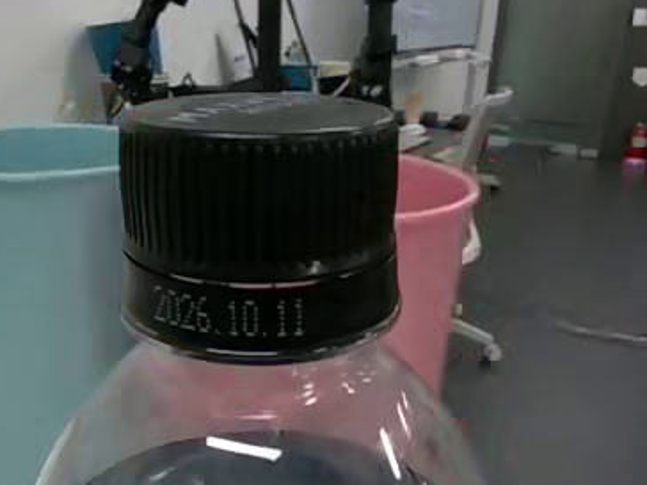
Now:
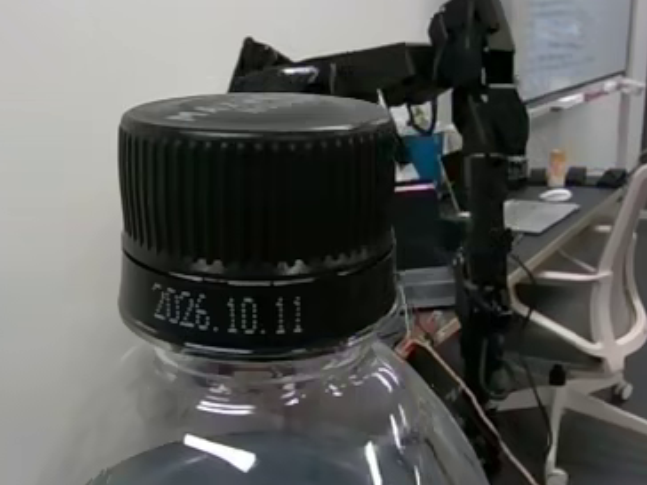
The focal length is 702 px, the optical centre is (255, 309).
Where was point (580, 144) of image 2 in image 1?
[431, 107]
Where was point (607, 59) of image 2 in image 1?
[459, 30]
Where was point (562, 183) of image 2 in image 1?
[417, 122]
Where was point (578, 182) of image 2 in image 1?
[430, 123]
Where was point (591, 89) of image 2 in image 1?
[444, 53]
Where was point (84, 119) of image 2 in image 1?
out of view
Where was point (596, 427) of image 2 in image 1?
hidden
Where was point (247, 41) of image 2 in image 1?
out of view
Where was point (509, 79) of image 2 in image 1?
out of view
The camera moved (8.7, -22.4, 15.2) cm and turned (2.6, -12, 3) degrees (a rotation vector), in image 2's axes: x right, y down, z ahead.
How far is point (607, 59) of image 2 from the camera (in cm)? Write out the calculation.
Same point in image 1: (459, 30)
Lens distortion: small
Corrected for the turn = (459, 30) rotated by (-2.6, 12, -3) degrees = (610, 29)
Shift in y = 29 - 59 = -30 px
Pixels from centre = 29 - 309 = -280 px
Depth = (focal length * move down - pixels from centre * move ahead) / shift = (702 * (-22.4) - (-280) * 15.2) / (-30) = (-15724.8 - (-4256)) / (-30) = -11468.8 / (-30) = 382.3 cm
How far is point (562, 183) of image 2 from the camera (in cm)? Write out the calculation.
Same point in image 1: (417, 122)
Lens distortion: small
Corrected for the turn = (417, 122) rotated by (-2.6, 12, -3) degrees = (569, 131)
Shift in y = 131 - 183 = -52 px
Pixels from centre = 131 - 309 = -178 px
Depth = (focal length * move down - pixels from centre * move ahead) / shift = (702 * (-22.4) - (-178) * 15.2) / (-52) = (-15724.8 - (-2705.6)) / (-52) = -13019.2 / (-52) = 250.4 cm
